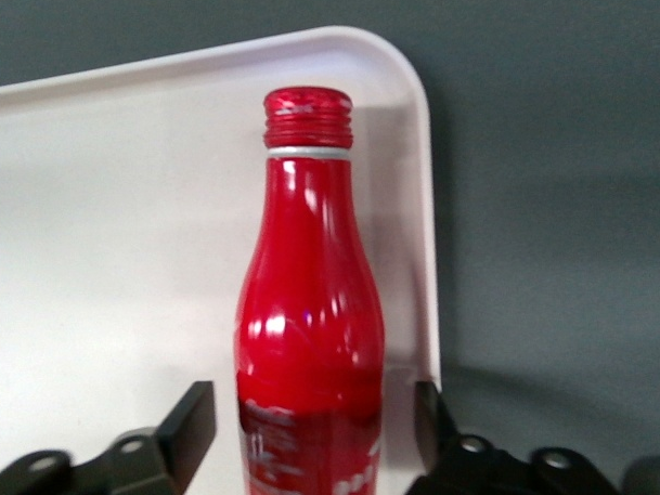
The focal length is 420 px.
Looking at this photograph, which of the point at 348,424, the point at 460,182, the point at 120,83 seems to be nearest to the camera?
the point at 348,424

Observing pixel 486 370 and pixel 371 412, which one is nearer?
pixel 371 412

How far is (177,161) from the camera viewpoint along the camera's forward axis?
0.182 metres

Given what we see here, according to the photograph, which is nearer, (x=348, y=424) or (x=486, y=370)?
(x=348, y=424)

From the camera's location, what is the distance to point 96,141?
19.2 cm

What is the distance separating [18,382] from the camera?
22.2 centimetres

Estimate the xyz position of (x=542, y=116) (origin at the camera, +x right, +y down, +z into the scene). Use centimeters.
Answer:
(7.5, -4.6, 14.5)

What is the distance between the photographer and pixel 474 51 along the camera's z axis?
0.149 meters

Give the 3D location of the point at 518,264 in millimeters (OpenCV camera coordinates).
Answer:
(69, 6, 152)

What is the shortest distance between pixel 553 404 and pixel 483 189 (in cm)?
8.6

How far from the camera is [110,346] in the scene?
20.3cm

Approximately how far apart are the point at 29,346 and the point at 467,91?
24.2cm

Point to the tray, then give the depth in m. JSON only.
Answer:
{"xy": [114, 231], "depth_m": 0.194}

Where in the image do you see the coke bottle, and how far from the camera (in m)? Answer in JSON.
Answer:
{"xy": [308, 350], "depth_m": 0.129}

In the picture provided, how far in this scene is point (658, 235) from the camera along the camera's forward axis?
0.458ft

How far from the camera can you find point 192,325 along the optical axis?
189mm

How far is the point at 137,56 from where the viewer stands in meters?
0.183

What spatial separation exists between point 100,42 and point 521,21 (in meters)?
0.175

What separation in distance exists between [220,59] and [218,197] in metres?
0.056
